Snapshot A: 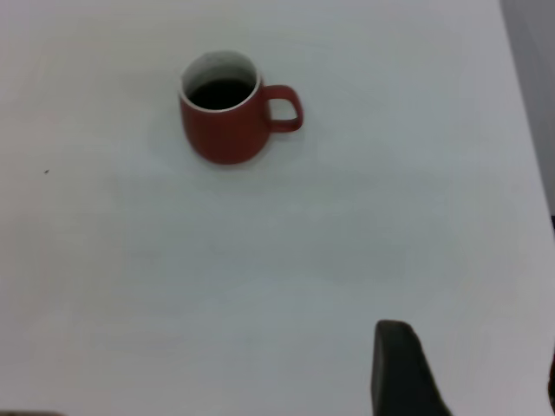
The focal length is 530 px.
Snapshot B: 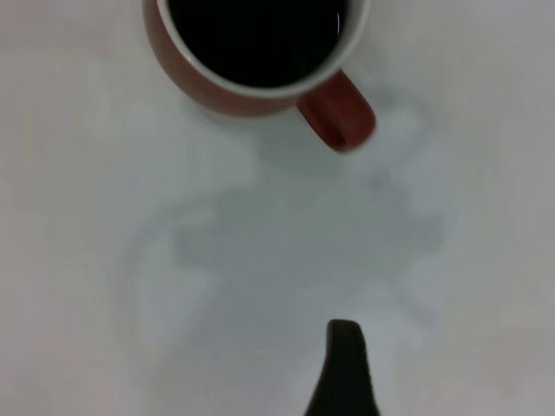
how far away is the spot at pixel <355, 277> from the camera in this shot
326 mm
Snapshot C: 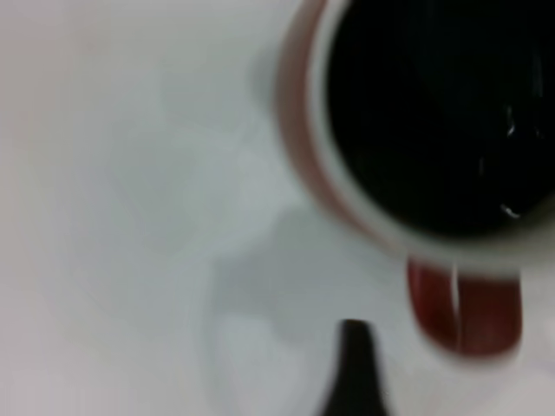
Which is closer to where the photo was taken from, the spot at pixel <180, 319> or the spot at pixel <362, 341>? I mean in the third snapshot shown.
the spot at pixel <362, 341>
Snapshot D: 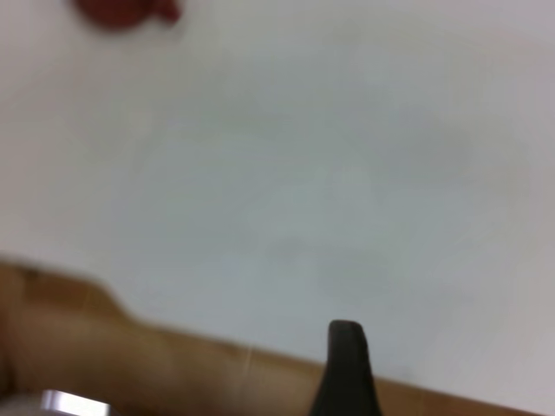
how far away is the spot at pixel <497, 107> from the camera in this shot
514 mm
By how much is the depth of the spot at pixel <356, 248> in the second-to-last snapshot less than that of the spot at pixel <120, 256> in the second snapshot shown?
76 mm
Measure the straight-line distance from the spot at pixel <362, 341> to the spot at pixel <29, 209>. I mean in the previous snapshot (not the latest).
161 mm
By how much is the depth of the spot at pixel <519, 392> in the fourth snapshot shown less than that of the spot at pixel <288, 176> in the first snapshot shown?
106 mm
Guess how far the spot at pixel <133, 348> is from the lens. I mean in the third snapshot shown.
230 mm
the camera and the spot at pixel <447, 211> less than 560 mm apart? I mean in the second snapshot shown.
yes
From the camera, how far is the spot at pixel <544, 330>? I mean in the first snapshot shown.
477 mm
